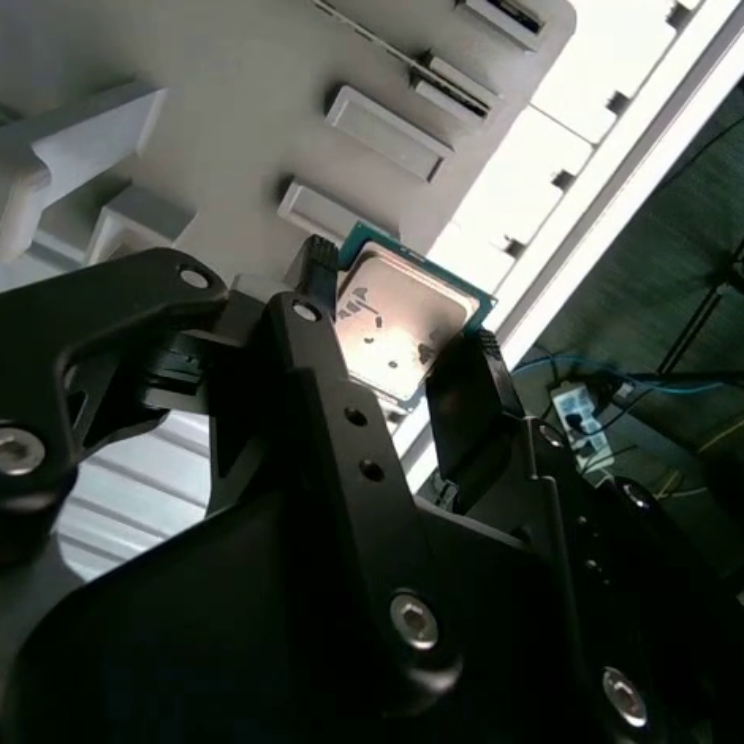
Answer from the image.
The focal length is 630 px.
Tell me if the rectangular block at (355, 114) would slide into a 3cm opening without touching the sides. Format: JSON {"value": true}
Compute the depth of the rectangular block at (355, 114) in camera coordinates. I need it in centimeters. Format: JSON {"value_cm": 27.1}
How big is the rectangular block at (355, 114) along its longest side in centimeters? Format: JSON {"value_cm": 5.5}
